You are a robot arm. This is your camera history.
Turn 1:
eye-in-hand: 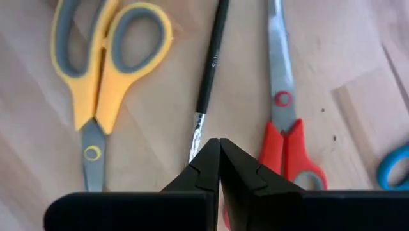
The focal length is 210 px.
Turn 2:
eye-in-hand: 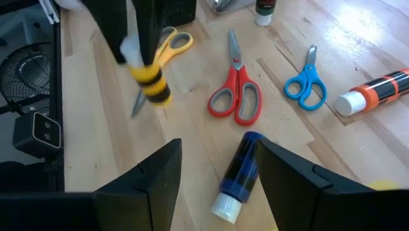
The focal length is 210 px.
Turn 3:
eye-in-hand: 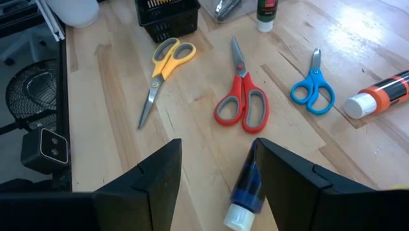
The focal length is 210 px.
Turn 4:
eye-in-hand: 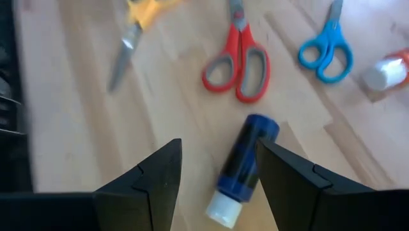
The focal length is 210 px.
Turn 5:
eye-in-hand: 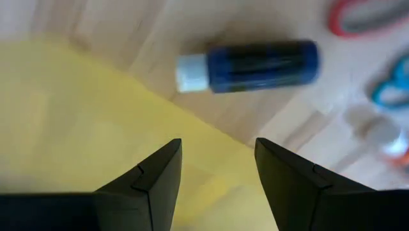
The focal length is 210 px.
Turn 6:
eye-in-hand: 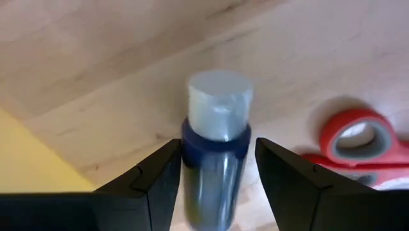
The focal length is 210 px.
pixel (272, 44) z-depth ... 3.8 in.
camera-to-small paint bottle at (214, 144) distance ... 3.6 in.
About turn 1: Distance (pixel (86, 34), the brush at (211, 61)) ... 3.3 in.
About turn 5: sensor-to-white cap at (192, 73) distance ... 5.7 in.
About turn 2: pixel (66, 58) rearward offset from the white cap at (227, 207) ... 7.2 in.
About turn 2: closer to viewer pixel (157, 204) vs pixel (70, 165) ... Pixel (157, 204).
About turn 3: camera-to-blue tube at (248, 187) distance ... 8.3 in.
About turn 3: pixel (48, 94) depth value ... 39.8 in.
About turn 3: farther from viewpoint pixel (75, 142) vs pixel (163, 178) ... Pixel (75, 142).
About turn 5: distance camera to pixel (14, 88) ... 6.6 in.
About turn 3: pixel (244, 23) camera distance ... 15.8 in.
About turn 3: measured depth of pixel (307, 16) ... 15.2 in.
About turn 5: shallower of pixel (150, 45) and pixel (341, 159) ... Pixel (150, 45).
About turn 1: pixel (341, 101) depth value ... 5.7 in.
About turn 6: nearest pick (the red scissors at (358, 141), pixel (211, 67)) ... Pixel (211, 67).
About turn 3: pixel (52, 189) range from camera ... 10.7 in.
